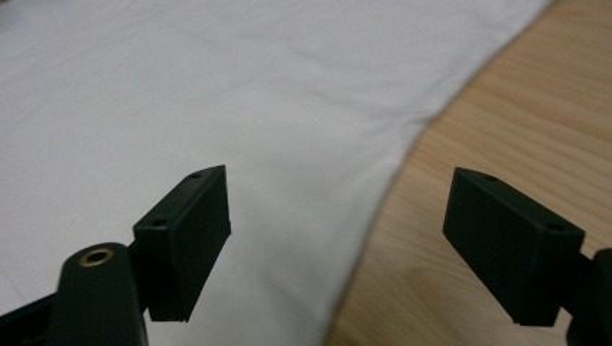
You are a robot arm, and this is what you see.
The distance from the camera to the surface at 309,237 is one hundred twenty-five millimetres.
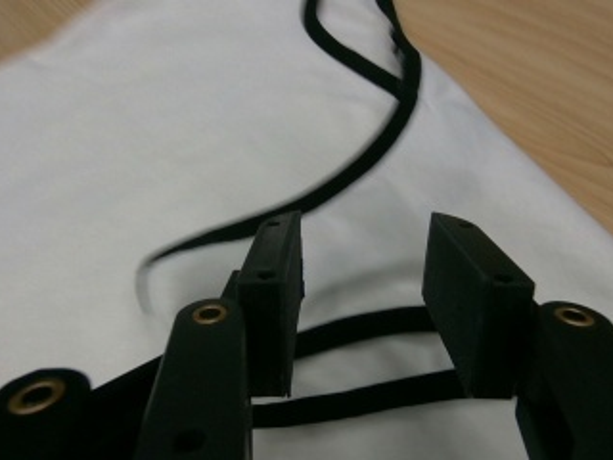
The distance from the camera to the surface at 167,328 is one hundred forty-three millimetres.
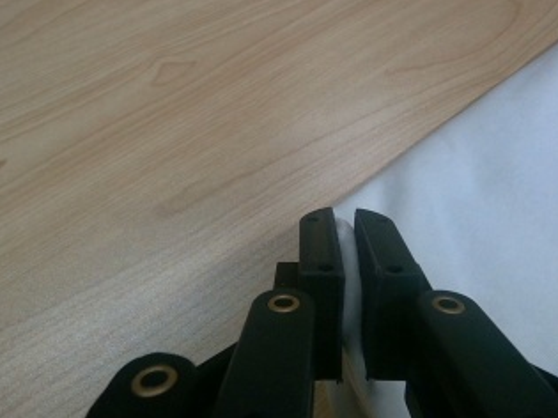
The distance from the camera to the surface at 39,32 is one hundred eighty-two millimetres.
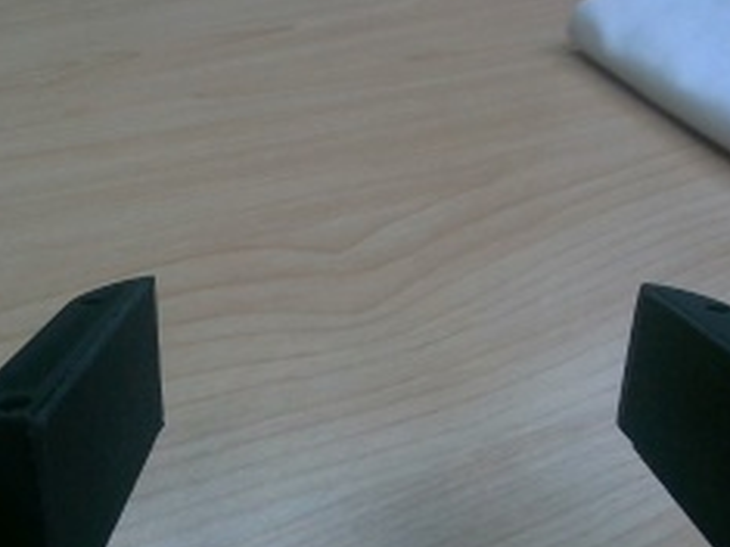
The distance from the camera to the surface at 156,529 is one hundred thirty-one millimetres.
